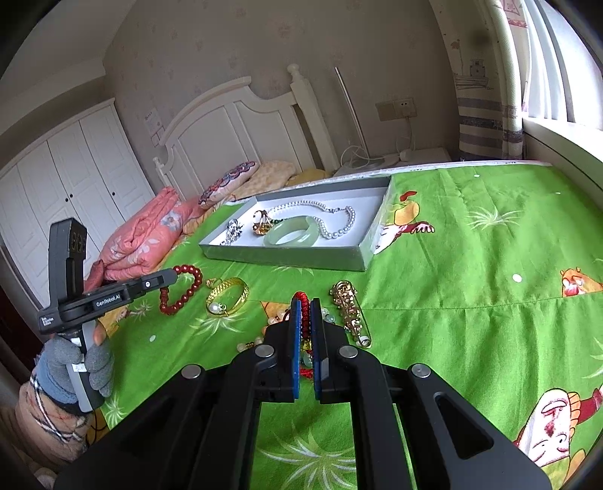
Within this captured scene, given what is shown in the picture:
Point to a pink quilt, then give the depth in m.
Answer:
(147,241), 0.995 m

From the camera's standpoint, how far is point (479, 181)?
0.27 m

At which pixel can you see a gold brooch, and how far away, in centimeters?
(349, 307), 19.0 centimeters

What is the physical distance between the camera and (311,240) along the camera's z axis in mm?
290

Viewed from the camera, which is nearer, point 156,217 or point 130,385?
point 130,385

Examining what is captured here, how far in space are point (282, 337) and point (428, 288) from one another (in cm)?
14.1

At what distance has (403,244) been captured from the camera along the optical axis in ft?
0.77

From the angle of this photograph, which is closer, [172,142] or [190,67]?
[190,67]

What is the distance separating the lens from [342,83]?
782 mm

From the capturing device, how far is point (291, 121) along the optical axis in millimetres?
1039

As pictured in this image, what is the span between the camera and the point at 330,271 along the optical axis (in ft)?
0.80

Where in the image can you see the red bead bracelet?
(185, 292)

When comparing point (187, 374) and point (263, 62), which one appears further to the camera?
point (263, 62)

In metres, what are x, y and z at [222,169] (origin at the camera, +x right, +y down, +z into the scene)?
(-0.537, -0.530, 1.423)

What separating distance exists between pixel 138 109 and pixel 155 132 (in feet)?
1.11

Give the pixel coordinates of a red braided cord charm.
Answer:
[305,302]

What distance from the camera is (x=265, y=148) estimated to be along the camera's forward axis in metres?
1.20

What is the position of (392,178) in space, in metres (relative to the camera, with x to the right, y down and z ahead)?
(0.125, -0.099, 0.300)

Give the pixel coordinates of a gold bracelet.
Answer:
(228, 296)

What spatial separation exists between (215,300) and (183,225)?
43.53 inches

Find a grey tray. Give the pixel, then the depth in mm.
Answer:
(283, 260), 276 mm

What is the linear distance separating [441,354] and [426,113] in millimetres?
1033

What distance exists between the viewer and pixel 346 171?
0.95 m
